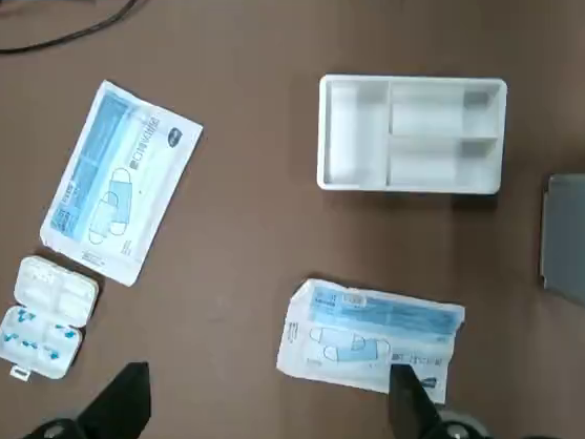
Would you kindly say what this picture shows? It shows a brown surface seen from above, with two face mask packets, a white divided tray and a small open white case on it, and black gripper fingers at the bottom edge.
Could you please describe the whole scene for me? Several items are spread out on a plain brown surface, including two white and blue mask packets, a white tray with compartments and a small open case holding little blue pieces. A grey object is partly visible at the right edge and a dark cable runs across the top left corner. Two black gripper fingers reach in from the bottom.
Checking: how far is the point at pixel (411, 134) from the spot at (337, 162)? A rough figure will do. 105 mm
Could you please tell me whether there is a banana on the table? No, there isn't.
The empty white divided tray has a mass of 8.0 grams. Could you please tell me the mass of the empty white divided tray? 8.0 grams
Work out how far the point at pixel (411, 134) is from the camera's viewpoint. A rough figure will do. 553 mm
